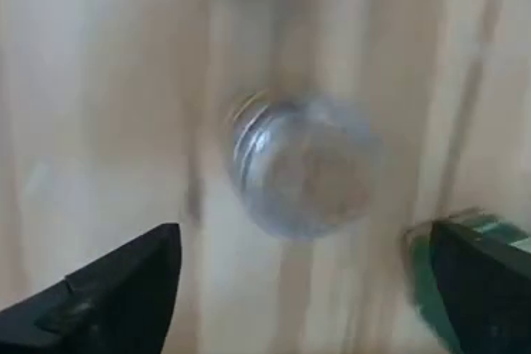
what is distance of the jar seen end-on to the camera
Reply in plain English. The camera is 18.2 centimeters from the jar seen end-on.
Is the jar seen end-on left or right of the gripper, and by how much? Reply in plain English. 0.9 centimeters to the right or so.
